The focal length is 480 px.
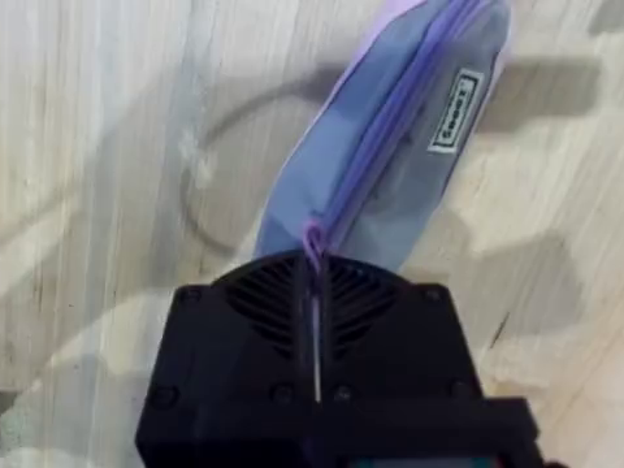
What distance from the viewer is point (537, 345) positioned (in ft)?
1.051

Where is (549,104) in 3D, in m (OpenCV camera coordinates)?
(0.135, -0.074, 0.270)

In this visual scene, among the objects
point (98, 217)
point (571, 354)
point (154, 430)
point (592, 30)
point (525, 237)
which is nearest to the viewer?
point (154, 430)

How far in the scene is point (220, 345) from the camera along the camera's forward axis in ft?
0.420

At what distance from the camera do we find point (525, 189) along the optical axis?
287 millimetres

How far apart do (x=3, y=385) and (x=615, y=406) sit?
1.586ft

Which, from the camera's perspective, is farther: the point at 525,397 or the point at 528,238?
the point at 525,397

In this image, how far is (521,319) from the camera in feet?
1.036

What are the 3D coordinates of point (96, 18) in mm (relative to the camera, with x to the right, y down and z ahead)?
(-135, -135, 295)

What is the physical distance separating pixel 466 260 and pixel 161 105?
0.726ft

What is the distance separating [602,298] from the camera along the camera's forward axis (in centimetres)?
30.2

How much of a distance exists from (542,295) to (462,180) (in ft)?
0.308

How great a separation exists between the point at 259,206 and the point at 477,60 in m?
0.163

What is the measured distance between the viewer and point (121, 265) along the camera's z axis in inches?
13.90

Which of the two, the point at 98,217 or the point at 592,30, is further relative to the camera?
the point at 98,217

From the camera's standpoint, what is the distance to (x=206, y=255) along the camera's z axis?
338 mm

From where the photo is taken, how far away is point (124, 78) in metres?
0.305

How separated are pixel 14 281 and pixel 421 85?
1.130 feet

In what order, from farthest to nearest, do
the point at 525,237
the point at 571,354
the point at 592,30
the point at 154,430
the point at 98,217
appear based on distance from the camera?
the point at 98,217, the point at 571,354, the point at 525,237, the point at 592,30, the point at 154,430

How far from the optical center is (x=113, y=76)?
306 mm

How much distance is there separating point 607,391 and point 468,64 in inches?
9.78

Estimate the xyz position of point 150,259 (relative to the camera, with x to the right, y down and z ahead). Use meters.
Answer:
(-0.118, 0.018, 0.347)

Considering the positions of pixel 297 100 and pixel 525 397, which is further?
pixel 525 397
